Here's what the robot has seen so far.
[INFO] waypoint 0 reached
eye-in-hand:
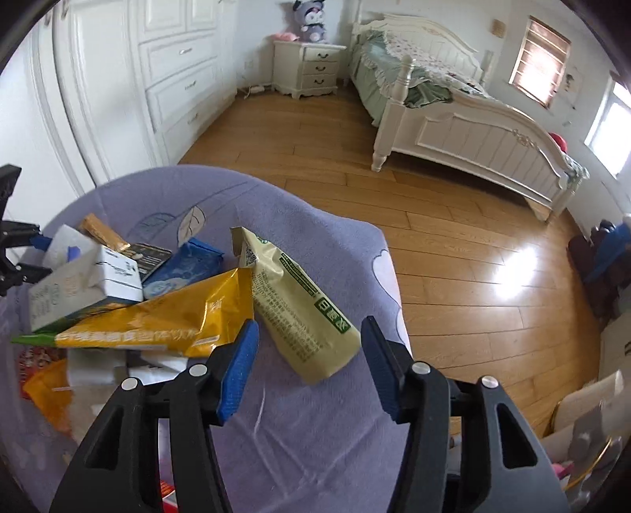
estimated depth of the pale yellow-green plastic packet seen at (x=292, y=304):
15 cm
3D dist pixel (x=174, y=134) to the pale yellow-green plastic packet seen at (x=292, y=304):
133 cm
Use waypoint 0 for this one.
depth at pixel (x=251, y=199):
24 cm
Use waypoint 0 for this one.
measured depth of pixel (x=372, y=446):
12 cm
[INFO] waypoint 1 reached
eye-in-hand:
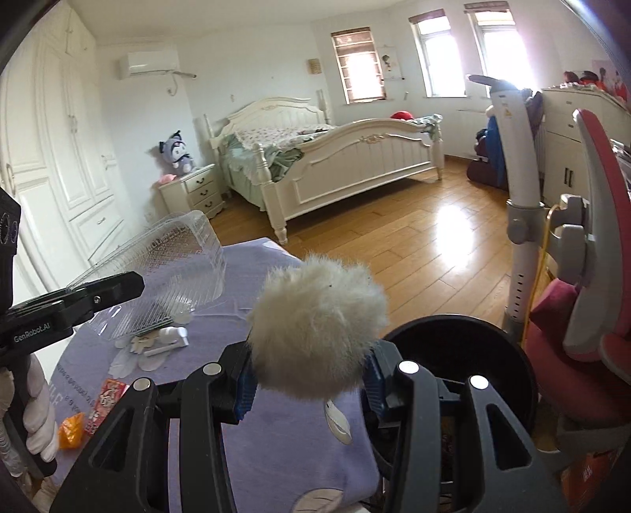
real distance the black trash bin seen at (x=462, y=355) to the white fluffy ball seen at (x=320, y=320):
39 cm
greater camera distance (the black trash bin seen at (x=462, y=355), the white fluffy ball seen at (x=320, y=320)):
the black trash bin
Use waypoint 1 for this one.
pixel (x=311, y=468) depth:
13 cm
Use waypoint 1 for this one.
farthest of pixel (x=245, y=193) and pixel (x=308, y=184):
pixel (x=245, y=193)
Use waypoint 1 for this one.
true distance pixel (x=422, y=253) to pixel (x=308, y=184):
88 cm
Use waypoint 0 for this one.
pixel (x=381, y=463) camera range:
11 cm
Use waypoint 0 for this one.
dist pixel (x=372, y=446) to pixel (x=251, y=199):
24 cm
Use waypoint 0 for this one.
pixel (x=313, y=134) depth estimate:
148 cm
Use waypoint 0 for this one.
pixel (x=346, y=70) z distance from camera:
208 cm
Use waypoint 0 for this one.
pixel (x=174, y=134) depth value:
102 cm
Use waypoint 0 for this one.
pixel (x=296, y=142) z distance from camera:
139 cm
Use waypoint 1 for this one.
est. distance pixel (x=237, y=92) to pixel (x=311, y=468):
379 cm
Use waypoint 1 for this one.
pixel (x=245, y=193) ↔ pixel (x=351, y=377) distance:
228 cm
